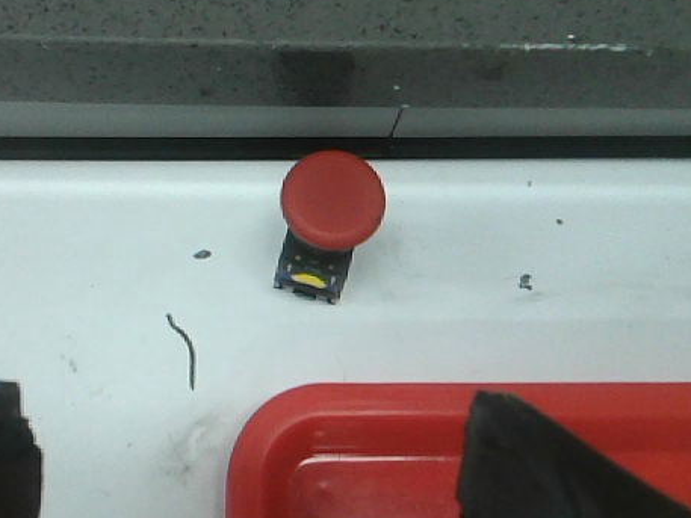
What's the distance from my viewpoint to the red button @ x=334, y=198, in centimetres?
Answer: ~26.6 centimetres
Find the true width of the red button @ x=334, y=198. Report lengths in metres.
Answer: ~0.037 metres
